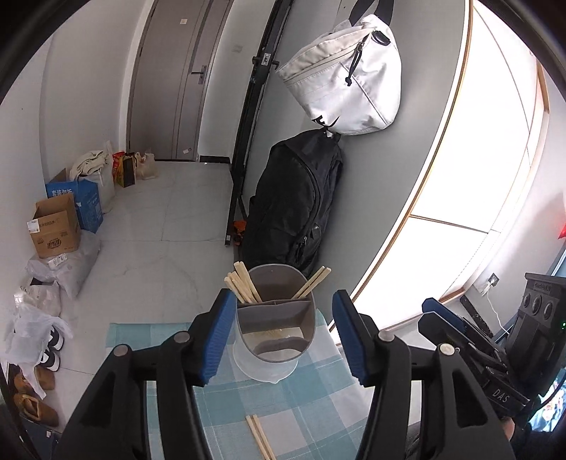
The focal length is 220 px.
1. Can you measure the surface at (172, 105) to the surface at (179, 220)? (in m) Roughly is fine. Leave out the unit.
1.42
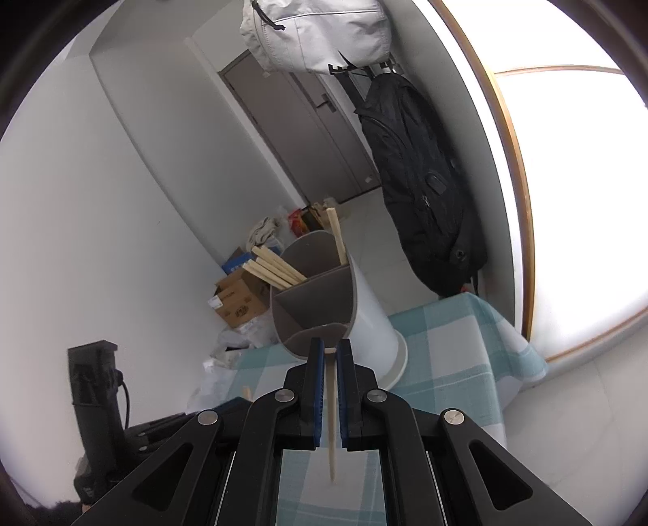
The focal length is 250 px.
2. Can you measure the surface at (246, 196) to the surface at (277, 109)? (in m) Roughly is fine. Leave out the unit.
1.03
